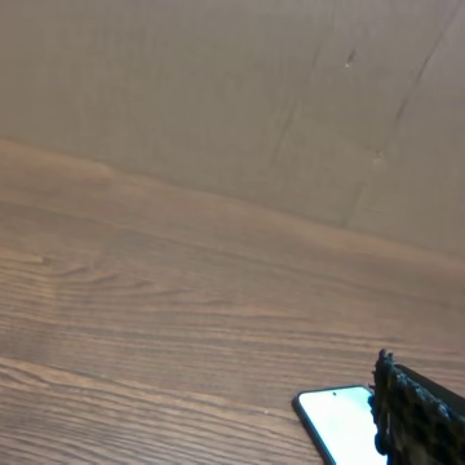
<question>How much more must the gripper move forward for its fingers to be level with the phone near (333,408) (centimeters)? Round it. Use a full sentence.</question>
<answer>The forward distance from the fingertips along the gripper's axis to the phone near (333,408) is 16 cm.</answer>
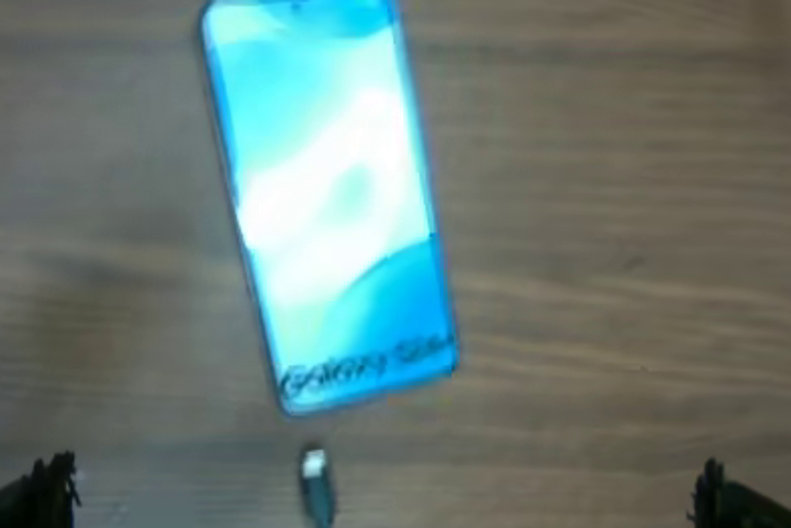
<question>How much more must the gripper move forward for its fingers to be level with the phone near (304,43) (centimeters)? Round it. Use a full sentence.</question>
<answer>The forward distance from the fingertips along the gripper's axis to the phone near (304,43) is 19 cm.</answer>
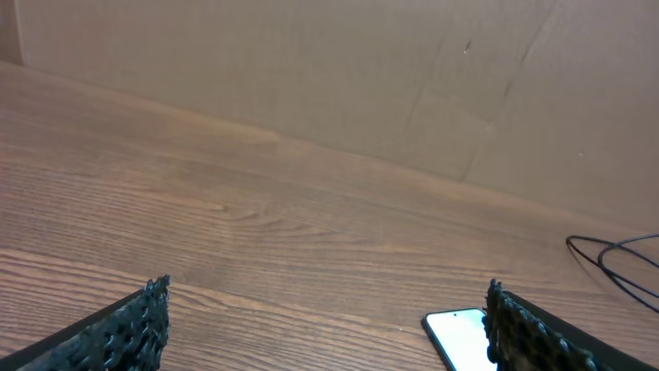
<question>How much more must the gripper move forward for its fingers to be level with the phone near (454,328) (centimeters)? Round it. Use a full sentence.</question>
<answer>The forward distance from the fingertips along the gripper's axis to the phone near (454,328) is 16 cm.</answer>
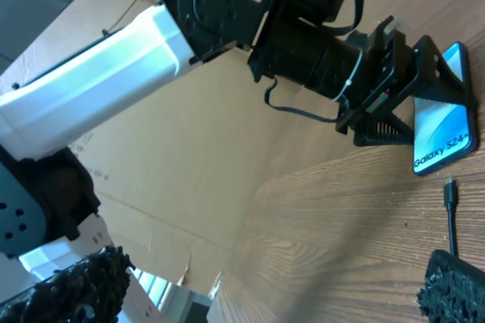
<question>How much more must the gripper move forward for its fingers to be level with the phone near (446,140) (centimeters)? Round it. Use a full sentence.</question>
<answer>The forward distance from the fingertips along the gripper's axis to the phone near (446,140) is 20 cm.</answer>
